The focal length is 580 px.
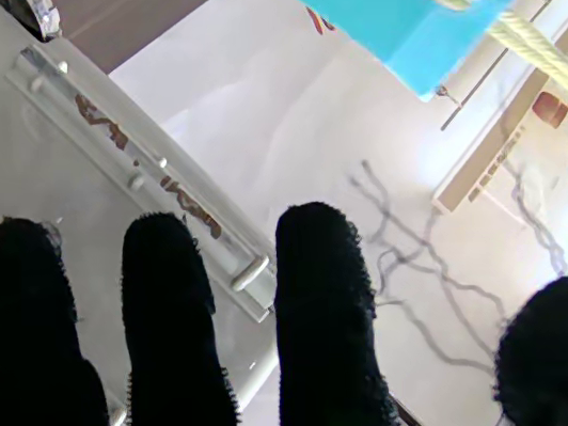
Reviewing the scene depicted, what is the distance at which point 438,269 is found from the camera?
2.155 feet

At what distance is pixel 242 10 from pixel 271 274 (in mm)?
466

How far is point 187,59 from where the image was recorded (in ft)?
2.119

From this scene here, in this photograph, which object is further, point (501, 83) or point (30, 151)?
point (501, 83)

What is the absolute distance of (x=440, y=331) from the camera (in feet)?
2.069

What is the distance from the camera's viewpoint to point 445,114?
744 mm

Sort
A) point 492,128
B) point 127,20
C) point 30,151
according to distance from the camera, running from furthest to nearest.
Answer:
point 492,128 > point 127,20 > point 30,151

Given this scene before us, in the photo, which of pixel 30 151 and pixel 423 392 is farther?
pixel 423 392

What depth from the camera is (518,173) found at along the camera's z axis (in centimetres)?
75.3

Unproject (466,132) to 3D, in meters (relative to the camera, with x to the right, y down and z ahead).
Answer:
(0.199, -0.088, 0.745)

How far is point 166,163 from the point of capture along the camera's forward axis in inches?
12.00

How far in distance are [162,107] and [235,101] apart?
79 mm

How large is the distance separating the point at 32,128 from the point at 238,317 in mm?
146

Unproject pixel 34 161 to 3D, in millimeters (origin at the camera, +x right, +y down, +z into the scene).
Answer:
(-127, -27, 283)

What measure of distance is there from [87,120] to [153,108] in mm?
322

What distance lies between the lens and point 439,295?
0.645m

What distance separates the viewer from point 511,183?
74.3cm

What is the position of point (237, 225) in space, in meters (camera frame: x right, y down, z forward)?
(-0.025, 0.007, 0.310)

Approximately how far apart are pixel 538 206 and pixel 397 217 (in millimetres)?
185

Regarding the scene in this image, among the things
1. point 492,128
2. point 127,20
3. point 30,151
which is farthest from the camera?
point 492,128

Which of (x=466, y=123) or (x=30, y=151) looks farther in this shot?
(x=466, y=123)

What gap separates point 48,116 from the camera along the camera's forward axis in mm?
293

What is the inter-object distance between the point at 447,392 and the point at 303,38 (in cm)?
41.2
